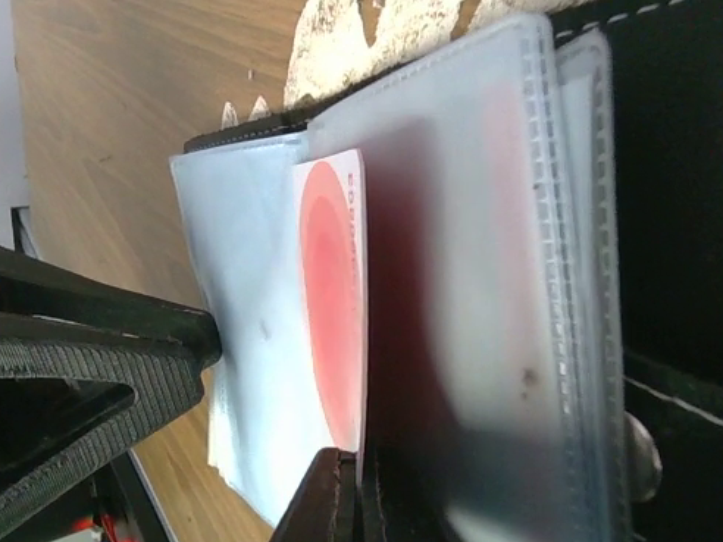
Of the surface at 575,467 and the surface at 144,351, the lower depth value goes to the surface at 575,467.
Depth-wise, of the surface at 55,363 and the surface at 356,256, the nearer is the surface at 356,256.
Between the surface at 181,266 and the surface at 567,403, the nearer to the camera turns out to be the surface at 567,403.
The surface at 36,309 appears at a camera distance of 15.6 cm.
